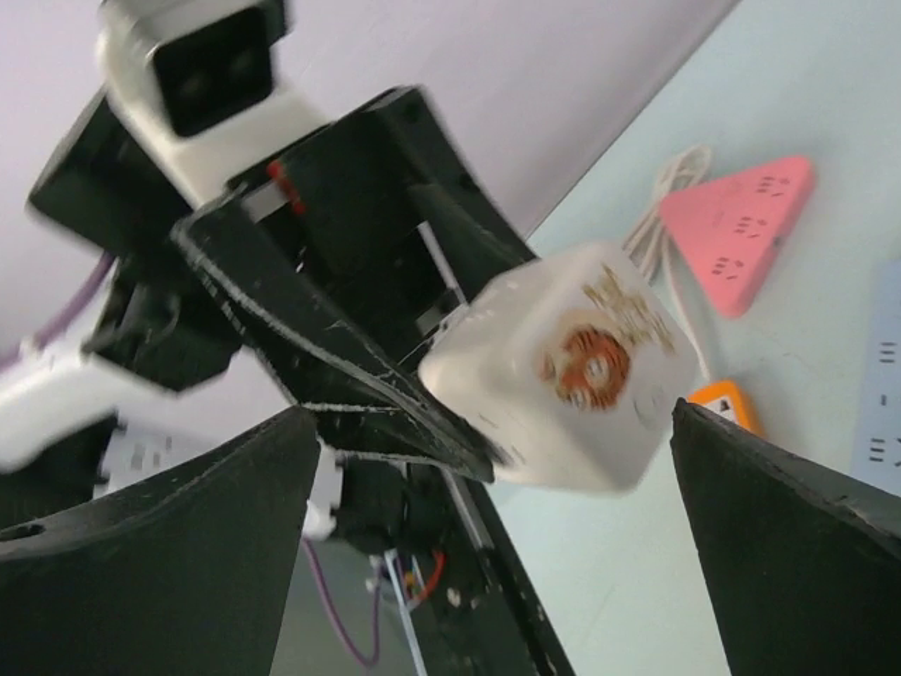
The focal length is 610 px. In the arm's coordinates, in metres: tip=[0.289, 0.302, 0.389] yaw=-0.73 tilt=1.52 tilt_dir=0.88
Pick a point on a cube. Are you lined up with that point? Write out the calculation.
Cube: pixel (556, 366)
Where the gripper would land if lowered vertically: (521, 426)
Offset right in the image ≈ 0.013 m
Offset up in the image ≈ 0.012 m
Image right, in the arm's axes = (cos(yaw), sin(yaw)) = (cos(-0.73), sin(-0.73)) = (0.745, -0.667)
Image up, in the arm's axes = (-sin(yaw), cos(yaw)) = (0.667, 0.745)
Move = offset right · image right + offset up · image up = 0.013 · (0.745, -0.667) + 0.012 · (0.667, 0.745) = (0.018, 0.000) m
Goal = tip + move = (0.289, 0.302) + (0.018, 0.000) = (0.307, 0.302) m
Length of the move = √(0.018² + 0.000²) = 0.018 m
Lined up (within 0.02 m)? 0.018 < 0.02, so yes
